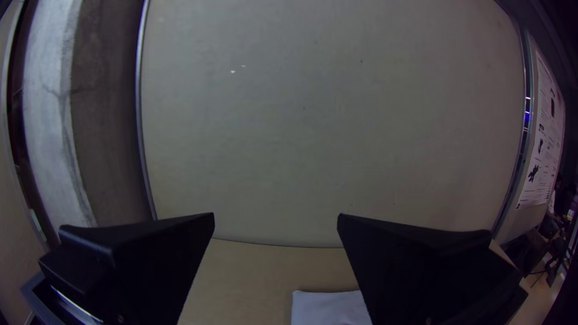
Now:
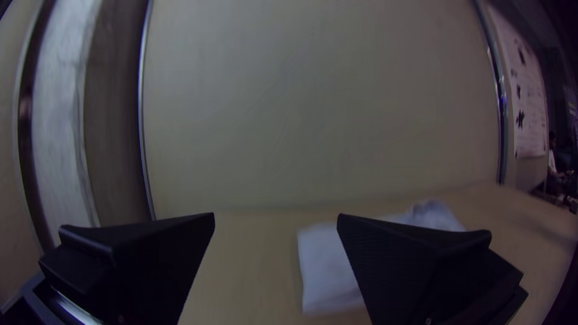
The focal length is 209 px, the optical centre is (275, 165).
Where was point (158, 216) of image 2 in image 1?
hidden
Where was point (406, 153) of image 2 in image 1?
[411, 214]
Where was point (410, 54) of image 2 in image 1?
[446, 113]
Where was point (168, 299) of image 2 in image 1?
on the gripper
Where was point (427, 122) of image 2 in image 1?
[440, 186]
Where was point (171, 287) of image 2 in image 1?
on the gripper
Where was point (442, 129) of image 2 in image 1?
[453, 191]
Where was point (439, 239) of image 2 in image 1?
on the gripper
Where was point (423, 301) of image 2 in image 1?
on the gripper
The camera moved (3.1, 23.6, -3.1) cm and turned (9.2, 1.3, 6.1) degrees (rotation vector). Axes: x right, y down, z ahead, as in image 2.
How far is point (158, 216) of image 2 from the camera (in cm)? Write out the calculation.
Same point in image 1: hidden, so can't triangulate
Depth by eye ~ 60.4 cm
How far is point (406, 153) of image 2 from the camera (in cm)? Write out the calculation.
Same point in image 1: (411, 214)
Lens distortion: too large to triangulate
Depth by eye ~ 56.4 cm
